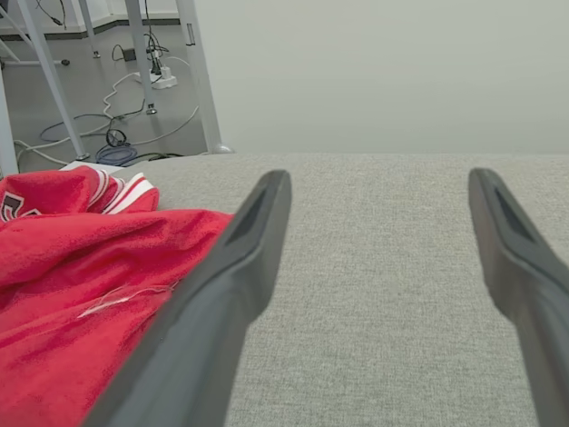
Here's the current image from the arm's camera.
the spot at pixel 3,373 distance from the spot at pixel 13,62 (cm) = 273.1
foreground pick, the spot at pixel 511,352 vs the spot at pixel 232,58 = spot at pixel 511,352
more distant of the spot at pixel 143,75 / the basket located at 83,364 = Basket not visible
